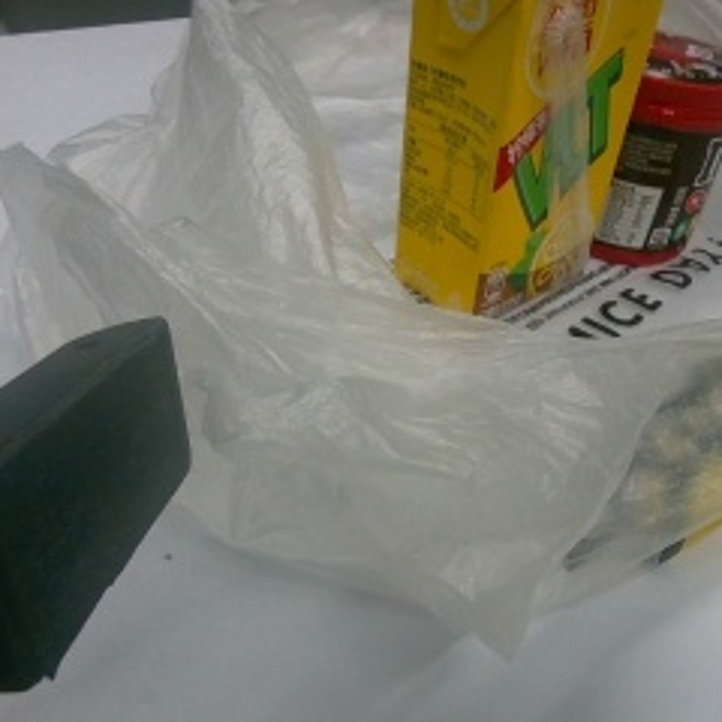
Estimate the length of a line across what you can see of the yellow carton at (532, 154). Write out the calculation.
Physical span: about 7.2 cm
Edge pixels: (403, 144), (613, 161)
Span in the image = sqrt((613 - 403)^2 + (161 - 144)^2) = 211 px
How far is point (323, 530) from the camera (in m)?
0.15
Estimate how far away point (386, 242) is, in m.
0.26
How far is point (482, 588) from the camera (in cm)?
14.1
